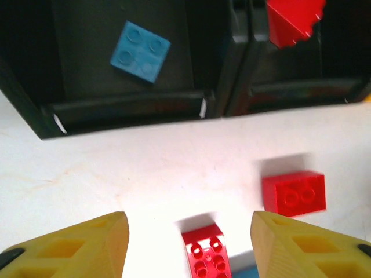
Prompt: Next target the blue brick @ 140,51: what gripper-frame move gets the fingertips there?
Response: Roughly 0.033 meters to the left, 0.059 meters up and 0.097 meters forward.

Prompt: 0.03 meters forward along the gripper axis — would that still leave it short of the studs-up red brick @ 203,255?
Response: Yes

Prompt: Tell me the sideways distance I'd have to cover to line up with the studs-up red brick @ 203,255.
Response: Best guess: 0.012 meters to the right.

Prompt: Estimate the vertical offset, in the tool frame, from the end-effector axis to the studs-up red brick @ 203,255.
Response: 0.085 meters down relative to the gripper axis.

